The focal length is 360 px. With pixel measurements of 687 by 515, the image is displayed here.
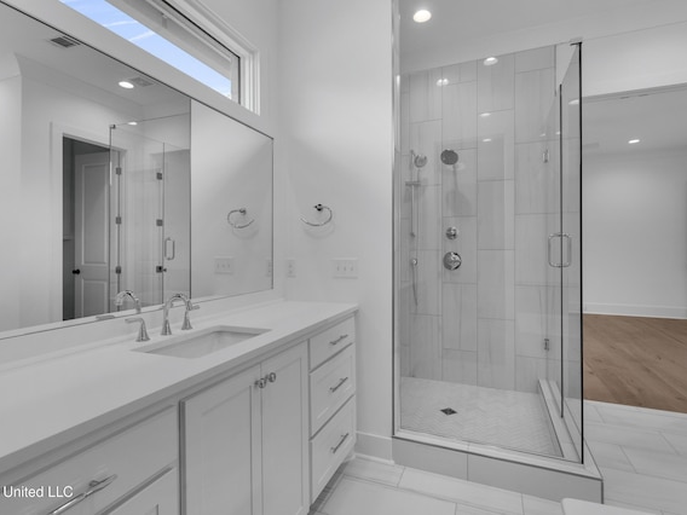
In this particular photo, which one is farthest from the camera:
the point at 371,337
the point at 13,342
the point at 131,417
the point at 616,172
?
the point at 616,172

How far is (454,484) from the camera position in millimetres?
1861

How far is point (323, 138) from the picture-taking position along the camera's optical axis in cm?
229

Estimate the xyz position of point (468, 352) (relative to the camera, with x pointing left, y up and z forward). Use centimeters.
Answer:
(-87, -66, 244)

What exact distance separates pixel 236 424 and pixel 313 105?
1.94m

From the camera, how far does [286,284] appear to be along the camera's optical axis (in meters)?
2.42

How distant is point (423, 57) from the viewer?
3245 mm

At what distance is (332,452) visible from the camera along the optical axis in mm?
1757

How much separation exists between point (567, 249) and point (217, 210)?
1.96 metres

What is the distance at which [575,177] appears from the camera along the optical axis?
1.88 metres

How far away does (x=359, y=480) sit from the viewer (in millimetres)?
1914

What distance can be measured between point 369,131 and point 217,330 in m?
1.43

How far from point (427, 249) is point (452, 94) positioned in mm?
1045

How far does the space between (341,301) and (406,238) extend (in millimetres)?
586

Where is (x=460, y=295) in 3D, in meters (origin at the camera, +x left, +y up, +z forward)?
(-0.81, -0.26, 2.44)

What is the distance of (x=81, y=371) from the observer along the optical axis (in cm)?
105

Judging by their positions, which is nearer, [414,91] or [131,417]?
[131,417]

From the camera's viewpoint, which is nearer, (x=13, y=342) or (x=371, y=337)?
(x=13, y=342)

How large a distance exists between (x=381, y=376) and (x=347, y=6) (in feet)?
7.52

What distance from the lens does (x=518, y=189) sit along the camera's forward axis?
7.60ft

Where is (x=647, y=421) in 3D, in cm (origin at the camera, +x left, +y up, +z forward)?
(-216, -116, 245)

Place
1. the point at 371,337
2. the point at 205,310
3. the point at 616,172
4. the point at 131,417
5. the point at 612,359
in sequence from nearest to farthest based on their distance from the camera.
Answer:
1. the point at 131,417
2. the point at 205,310
3. the point at 371,337
4. the point at 612,359
5. the point at 616,172

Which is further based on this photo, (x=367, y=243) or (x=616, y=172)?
(x=616, y=172)
